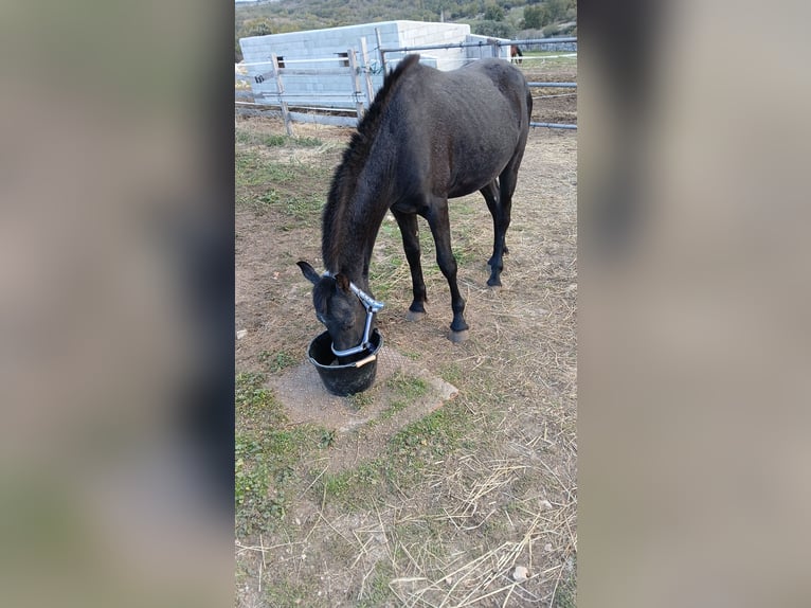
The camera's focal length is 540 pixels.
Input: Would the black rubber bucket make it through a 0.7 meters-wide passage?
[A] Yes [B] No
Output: A
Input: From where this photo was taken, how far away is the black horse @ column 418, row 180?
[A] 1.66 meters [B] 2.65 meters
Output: B
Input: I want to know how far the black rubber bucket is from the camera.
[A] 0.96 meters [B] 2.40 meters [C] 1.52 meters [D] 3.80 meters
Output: B
